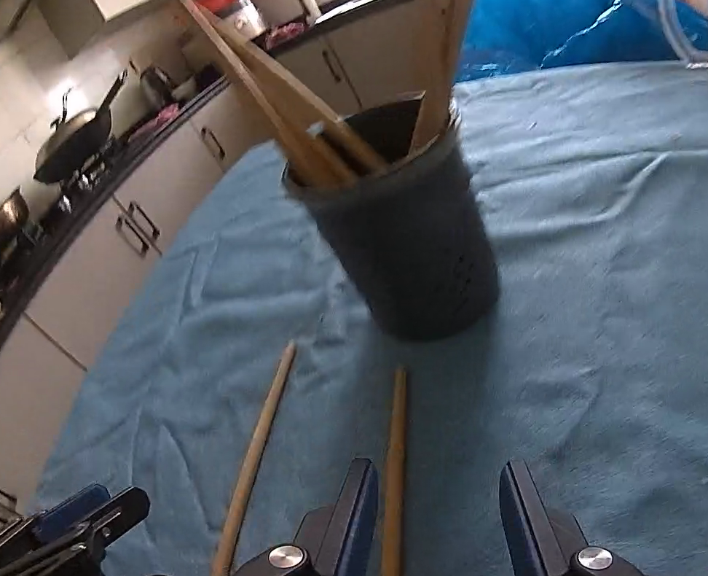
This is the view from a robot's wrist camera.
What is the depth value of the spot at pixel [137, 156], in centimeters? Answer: about 114.0 centimeters
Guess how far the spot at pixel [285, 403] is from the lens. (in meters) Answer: about 0.243 meters
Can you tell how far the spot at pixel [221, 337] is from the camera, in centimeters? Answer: about 32.1 centimeters
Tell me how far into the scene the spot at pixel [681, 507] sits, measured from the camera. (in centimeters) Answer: about 11.2 centimeters
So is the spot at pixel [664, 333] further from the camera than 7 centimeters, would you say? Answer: yes
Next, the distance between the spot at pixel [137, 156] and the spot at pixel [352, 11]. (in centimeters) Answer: about 78.6 centimeters
